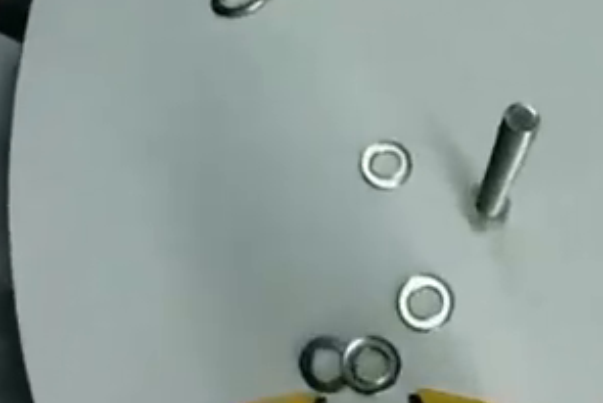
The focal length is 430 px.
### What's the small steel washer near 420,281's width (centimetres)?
1.8 cm

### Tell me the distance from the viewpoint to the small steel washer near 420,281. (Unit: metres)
0.143 m

